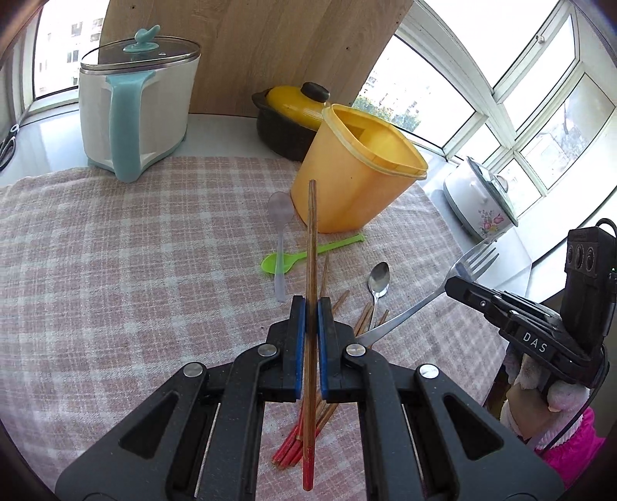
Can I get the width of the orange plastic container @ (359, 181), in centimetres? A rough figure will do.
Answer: Approx. 13cm
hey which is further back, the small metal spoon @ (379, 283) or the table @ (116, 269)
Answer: The small metal spoon
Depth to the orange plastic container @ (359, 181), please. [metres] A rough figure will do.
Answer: Approx. 0.24m
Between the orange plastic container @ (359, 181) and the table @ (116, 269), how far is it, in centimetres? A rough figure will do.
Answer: Approx. 27cm
